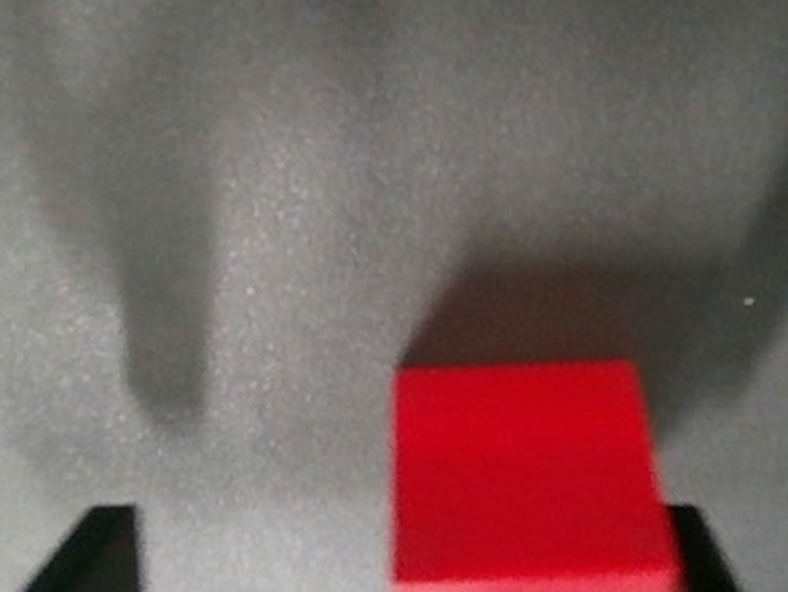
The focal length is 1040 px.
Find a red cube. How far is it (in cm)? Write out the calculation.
Pixel: (532, 534)
Edge pixels: (395, 543), (671, 534)
Size in pixels = √((671 − 395)² + (543 − 534)²) = 276 px
Physical size ≈ 3.4 cm
Distance from the camera = focal length × physical size ÷ size in pixels = 1040 × 3.4 ÷ 276 = 12.8 cm
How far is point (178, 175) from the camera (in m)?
0.129
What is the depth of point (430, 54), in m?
0.119
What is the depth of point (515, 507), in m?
0.131
